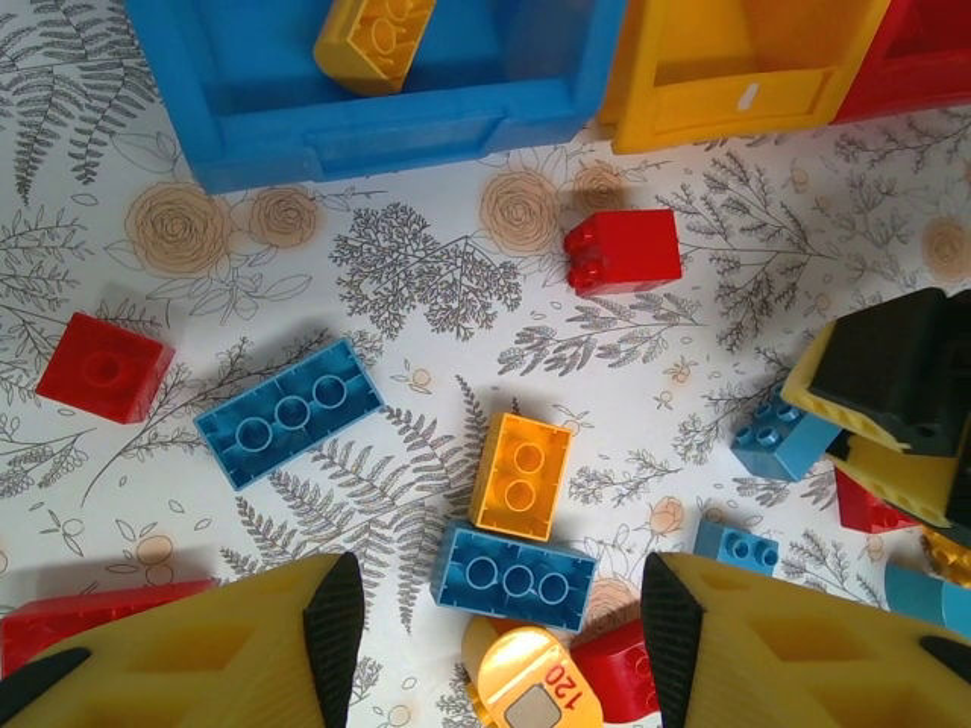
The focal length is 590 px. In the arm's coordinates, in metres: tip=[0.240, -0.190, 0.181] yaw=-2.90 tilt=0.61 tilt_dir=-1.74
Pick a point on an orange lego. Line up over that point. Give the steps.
Orange lego: pixel (524, 454)
Where the gripper would land: (394, 485)
Error right in the image ≈ 0.054 m
Error up in the image ≈ 0.013 m
Image right, in the arm's axes = (cos(yaw), sin(yaw)) = (cos(-2.90), sin(-2.90)) = (-0.971, -0.239)
Image up, in the arm's axes = (-sin(yaw), cos(yaw)) = (0.239, -0.971)
Move = error right × image right + error up × image up = 0.054 × (-0.971, -0.239) + 0.013 × (0.239, -0.971) = (-0.049, -0.026) m
New position = tip + move = (0.240, -0.190) + (-0.049, -0.026) = (0.191, -0.216) m
Distance to move = √((-0.049)² + (-0.026)²) = 0.055 m
Lined up to begin with (within 0.02 m)? 0.055 ≥ 0.02, so no
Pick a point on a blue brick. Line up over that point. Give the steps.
Blue brick: pixel (325, 393)
Where the gripper would land: (394, 485)
Error right in the image ≈ -0.029 m
Error up in the image ≈ 0.039 m
Image right, in the arm's axes = (cos(yaw), sin(yaw)) = (cos(-2.90), sin(-2.90)) = (-0.971, -0.239)
Image up, in the arm's axes = (-sin(yaw), cos(yaw)) = (0.239, -0.971)
Move = error right × image right + error up × image up = -0.029 × (-0.971, -0.239) + 0.039 × (0.239, -0.971) = (0.037, -0.031) m
New position = tip + move = (0.240, -0.190) + (0.037, -0.031) = (0.277, -0.221) m
Distance to move = √(0.037² + (-0.031)²) = 0.048 m
Lined up to begin with (within 0.02 m)? 0.048 ≥ 0.02, so no
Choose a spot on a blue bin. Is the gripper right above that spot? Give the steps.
Blue bin: pixel (228, 72)
Where the gripper would land: (394, 485)
Error right in the image ≈ -0.071 m
Error up in the image ≈ 0.175 m
Image right, in the arm's axes = (cos(yaw), sin(yaw)) = (cos(-2.90), sin(-2.90)) = (-0.971, -0.239)
Image up, in the arm's axes = (-sin(yaw), cos(yaw)) = (0.239, -0.971)
Move = error right × image right + error up × image up = -0.071 × (-0.971, -0.239) + 0.175 × (0.239, -0.971) = (0.111, -0.153) m
New position = tip + move = (0.240, -0.190) + (0.111, -0.153) = (0.351, -0.343) m
Distance to move = √(0.111² + (-0.153)²) = 0.189 m
Lined up (within 0.02 m)? 0.189 ≥ 0.02, so no
